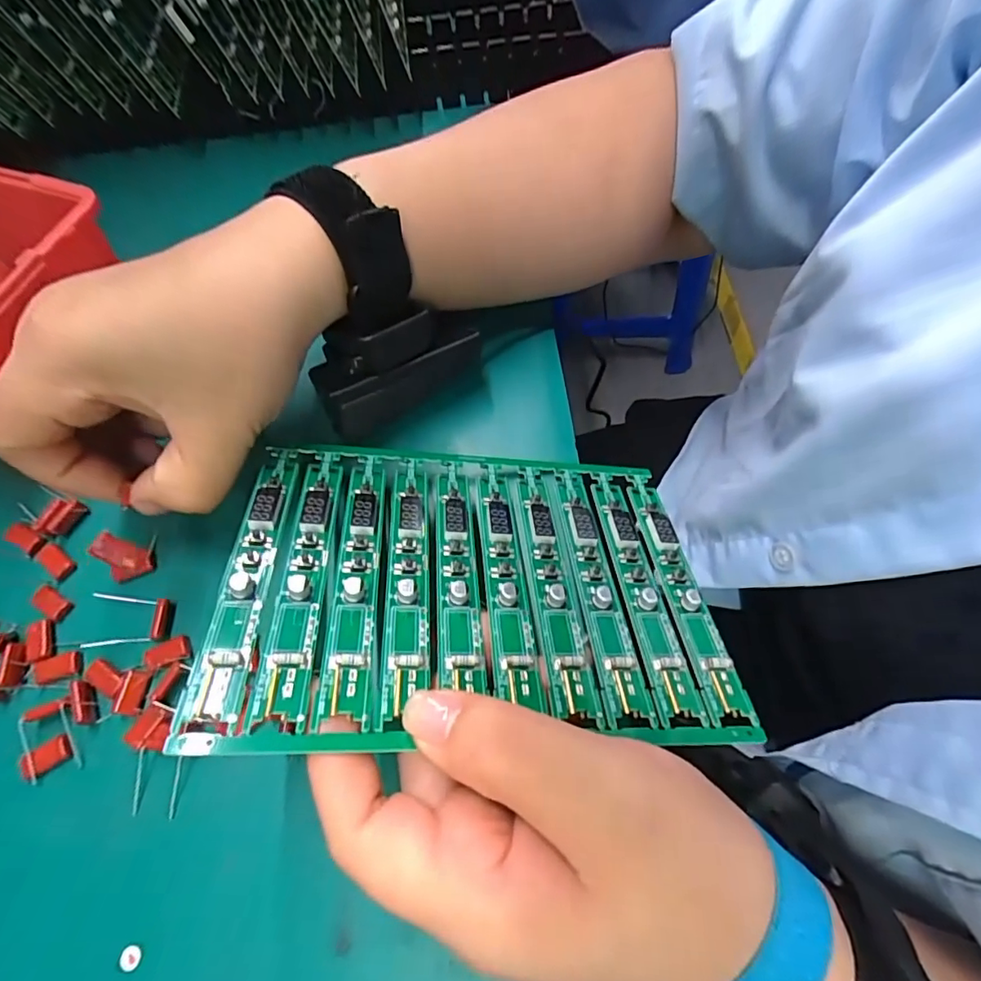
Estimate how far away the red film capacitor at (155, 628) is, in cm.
21.6
